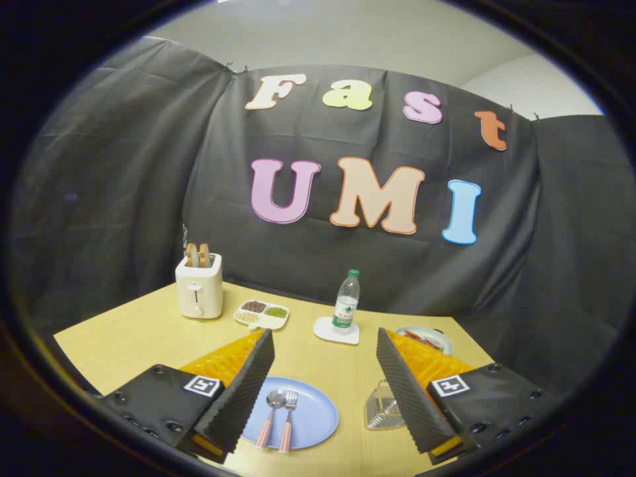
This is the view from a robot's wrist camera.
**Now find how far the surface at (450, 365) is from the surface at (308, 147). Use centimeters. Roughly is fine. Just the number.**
93

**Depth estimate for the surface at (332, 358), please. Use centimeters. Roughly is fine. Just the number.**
45

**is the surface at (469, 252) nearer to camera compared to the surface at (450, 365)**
No.

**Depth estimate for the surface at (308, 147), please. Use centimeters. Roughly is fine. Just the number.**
84

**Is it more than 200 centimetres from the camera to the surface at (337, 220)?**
No.

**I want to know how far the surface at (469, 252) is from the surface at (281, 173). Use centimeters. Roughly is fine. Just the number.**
88

